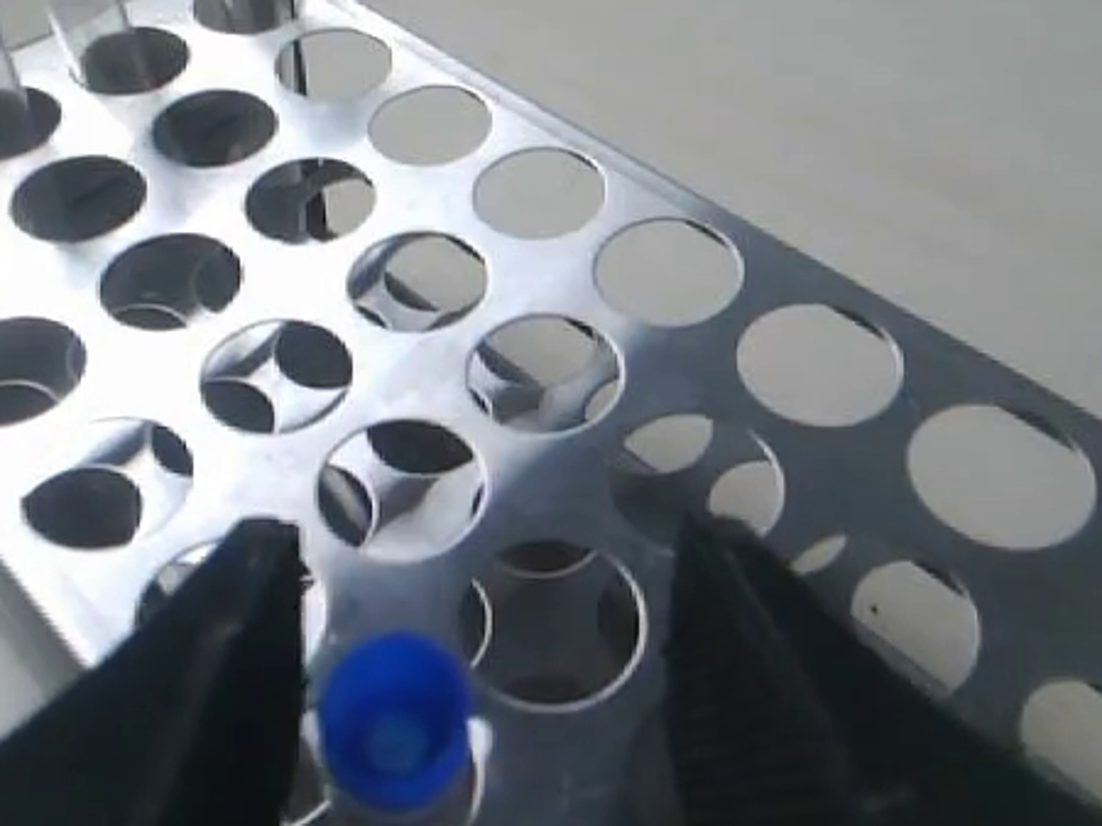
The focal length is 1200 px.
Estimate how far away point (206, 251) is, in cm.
18.9
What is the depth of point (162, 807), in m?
0.070
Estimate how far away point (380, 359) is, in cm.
16.8
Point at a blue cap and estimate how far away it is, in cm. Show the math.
Location: (397, 697)
Edges: (319, 721), (466, 721)
Size in the image = 466 - 319 = 147 px
Real size: about 1.1 cm
Distance = focal length * real size / size in the image = 1200 * 1.1 / 147 = 9.0 cm
